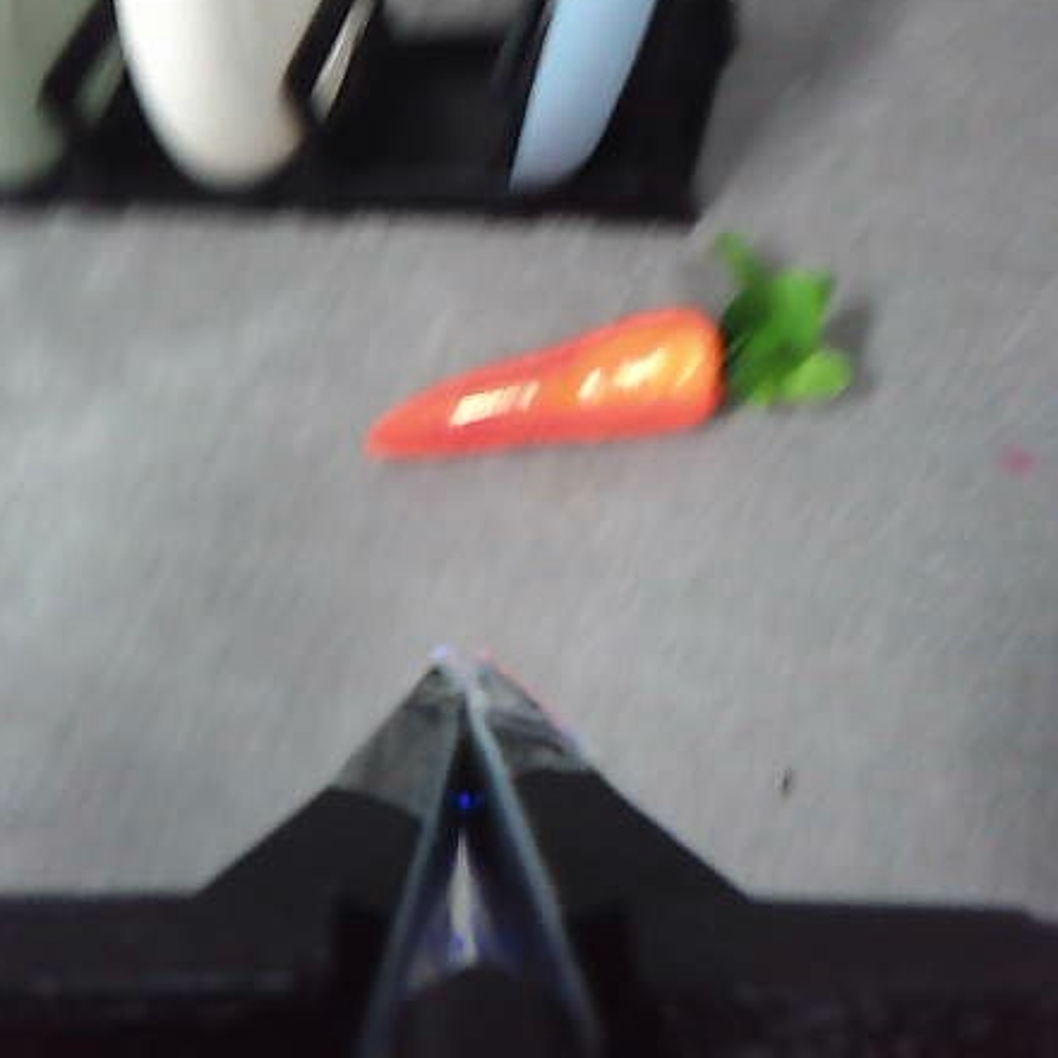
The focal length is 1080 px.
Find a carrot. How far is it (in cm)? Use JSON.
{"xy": [641, 375], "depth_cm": 37.7}
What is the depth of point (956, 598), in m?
0.341
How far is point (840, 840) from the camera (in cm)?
31.5
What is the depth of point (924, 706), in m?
0.327
